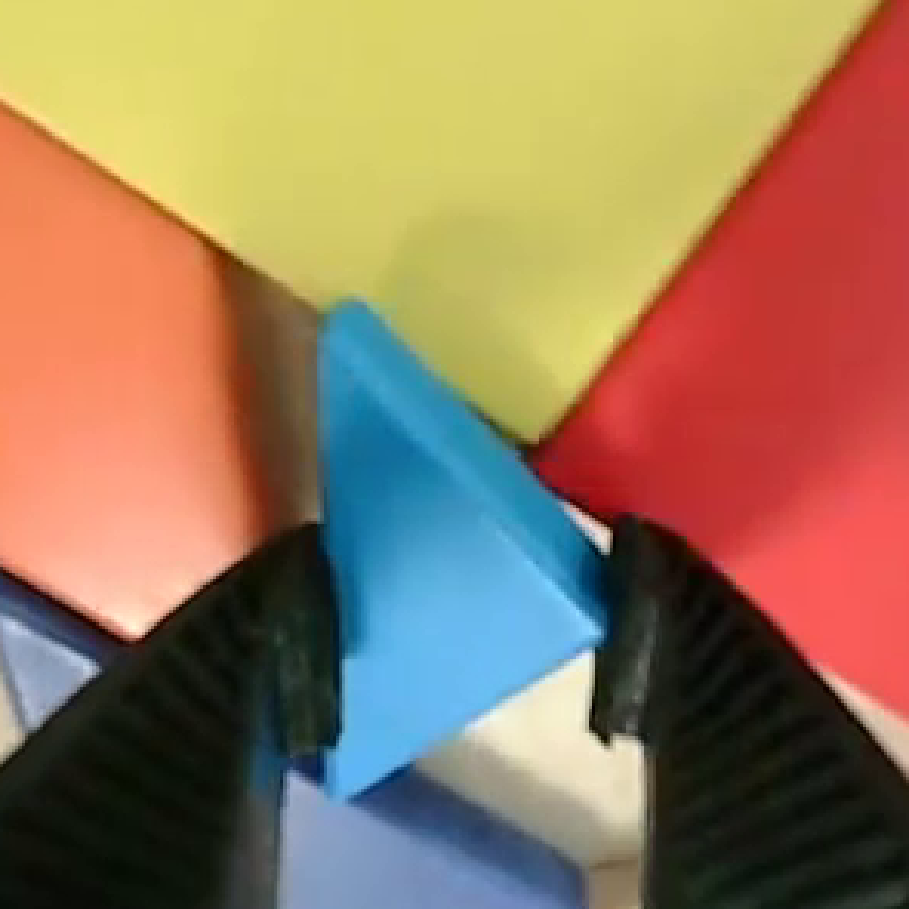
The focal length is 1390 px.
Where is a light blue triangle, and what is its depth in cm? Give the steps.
Pixel: (432, 574)
Endpoints: (326, 552), (600, 554)
Size in the image = √((600 − 326)² + (554 − 552)²) = 274 px
Physical size ≈ 2.3 cm
Depth = focal length × physical size ÷ size in the image = 1390 × 2.3 ÷ 274 = 11.7 cm
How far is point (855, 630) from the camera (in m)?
0.131
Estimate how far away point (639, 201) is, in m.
0.115
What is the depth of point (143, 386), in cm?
11.9
